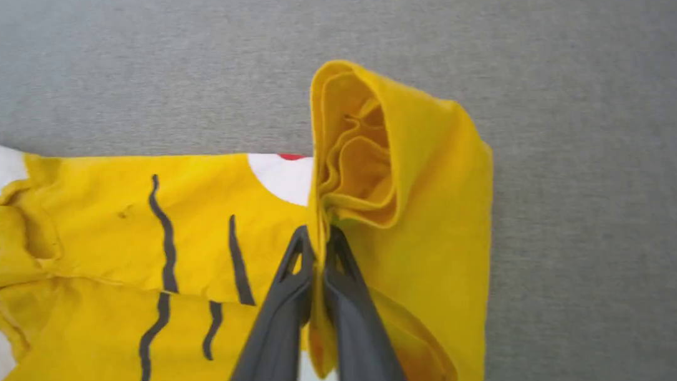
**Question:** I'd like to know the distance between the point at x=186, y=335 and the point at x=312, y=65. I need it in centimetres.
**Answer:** My estimate is 17.0 centimetres.

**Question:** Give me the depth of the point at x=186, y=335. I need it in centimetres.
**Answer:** I'd say 14.6 centimetres.

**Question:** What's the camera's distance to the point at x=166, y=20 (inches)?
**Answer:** Close to 9.4 inches.

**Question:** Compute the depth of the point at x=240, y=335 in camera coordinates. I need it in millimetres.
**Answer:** 141 millimetres or so.

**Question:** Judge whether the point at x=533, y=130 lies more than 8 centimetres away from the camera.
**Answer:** yes

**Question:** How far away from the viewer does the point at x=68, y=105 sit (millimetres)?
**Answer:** That's 219 millimetres.

